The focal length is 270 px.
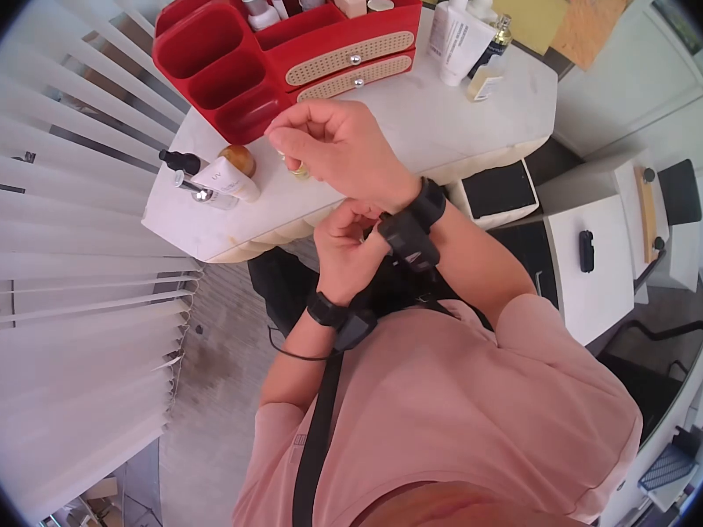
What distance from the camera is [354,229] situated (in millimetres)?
326

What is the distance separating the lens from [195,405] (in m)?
1.070

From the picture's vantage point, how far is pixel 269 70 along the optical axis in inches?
11.04

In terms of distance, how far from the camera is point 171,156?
28.6 centimetres

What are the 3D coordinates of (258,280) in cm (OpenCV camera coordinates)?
(-24.4, 4.4, 67.9)

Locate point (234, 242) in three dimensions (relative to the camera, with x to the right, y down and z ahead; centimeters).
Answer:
(-19.6, -3.5, 42.1)

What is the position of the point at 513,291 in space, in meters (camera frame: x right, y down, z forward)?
(0.210, 0.037, 0.302)

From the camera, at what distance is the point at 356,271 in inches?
12.08

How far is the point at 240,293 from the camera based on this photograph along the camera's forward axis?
3.706 feet

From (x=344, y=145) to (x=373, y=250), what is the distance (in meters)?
0.120

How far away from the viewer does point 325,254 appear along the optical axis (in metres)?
0.315

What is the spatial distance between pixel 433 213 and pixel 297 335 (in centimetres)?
25.1

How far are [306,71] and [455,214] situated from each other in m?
0.275

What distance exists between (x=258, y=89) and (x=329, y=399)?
44.2cm

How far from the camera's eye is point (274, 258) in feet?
2.105

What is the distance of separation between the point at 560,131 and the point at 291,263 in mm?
1343

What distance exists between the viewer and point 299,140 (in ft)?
0.719
